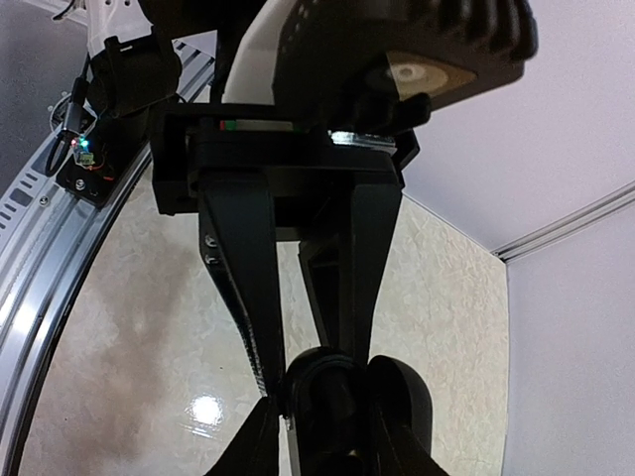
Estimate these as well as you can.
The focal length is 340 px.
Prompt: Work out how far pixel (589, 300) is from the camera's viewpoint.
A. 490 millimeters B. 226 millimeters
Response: A. 490 millimeters

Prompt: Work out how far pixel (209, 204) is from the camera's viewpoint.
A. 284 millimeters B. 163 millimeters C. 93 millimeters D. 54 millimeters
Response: C. 93 millimeters

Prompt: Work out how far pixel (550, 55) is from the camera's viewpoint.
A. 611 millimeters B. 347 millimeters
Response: B. 347 millimeters

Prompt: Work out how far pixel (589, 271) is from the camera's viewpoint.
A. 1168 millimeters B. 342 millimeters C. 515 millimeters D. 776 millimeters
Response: C. 515 millimeters

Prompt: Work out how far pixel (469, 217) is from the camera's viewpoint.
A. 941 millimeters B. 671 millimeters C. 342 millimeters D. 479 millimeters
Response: B. 671 millimeters

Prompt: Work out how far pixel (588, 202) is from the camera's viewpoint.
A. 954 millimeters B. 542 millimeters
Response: B. 542 millimeters

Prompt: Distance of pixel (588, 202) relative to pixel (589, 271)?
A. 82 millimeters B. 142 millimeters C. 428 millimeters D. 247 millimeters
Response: B. 142 millimeters

